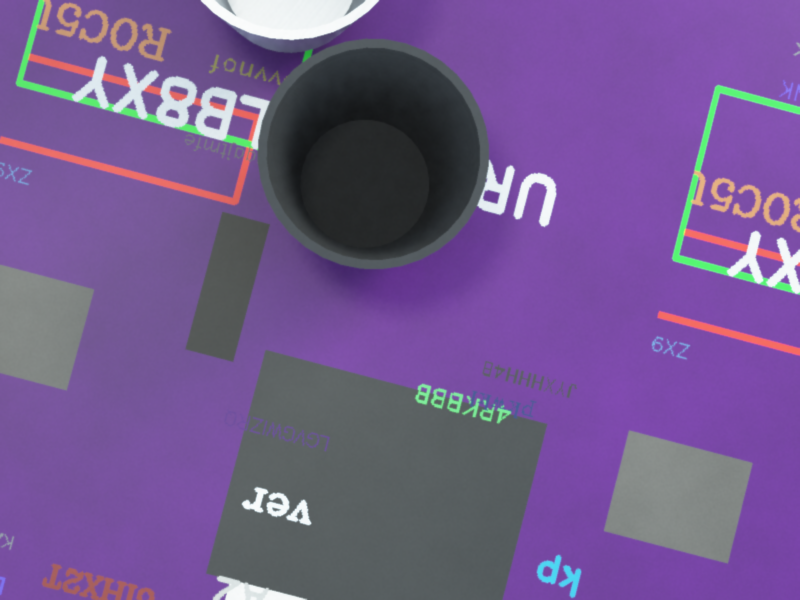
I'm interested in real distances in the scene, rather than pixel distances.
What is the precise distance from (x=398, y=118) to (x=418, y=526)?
0.490 feet

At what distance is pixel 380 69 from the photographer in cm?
70.9

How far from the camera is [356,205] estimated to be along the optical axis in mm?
766

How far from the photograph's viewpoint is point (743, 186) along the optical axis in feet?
2.553

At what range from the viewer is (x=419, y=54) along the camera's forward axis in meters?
0.687

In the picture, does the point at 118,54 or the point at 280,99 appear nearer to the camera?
the point at 280,99

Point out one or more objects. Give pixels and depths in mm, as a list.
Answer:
- cup (373, 153): 768 mm

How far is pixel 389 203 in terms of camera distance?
0.767 meters

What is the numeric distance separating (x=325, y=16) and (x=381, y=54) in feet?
0.273

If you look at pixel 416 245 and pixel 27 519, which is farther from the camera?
pixel 27 519

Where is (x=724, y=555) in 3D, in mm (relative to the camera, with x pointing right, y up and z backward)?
(120, -94, -769)

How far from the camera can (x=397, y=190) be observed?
2.517 feet

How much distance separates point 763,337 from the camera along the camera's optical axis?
2.542 feet

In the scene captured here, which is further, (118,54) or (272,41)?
(118,54)

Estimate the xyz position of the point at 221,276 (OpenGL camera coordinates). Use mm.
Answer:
(-66, 9, -766)

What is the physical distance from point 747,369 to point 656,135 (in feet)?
0.307

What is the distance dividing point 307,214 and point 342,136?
0.033 meters

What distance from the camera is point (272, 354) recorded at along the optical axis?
765 millimetres
